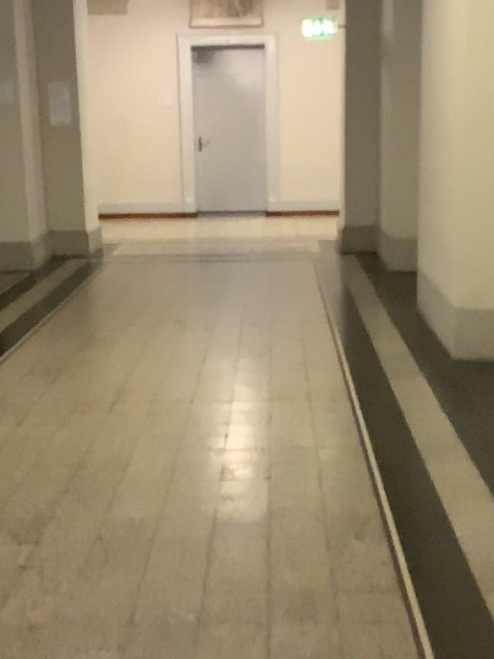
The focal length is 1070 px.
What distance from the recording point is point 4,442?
4.80 m

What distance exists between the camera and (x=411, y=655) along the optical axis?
2886 mm

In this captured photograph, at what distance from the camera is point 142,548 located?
3612 millimetres

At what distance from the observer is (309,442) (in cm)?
474

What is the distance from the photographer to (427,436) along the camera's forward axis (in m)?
4.78

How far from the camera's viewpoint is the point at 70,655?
9.57 feet

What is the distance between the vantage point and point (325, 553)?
355 cm
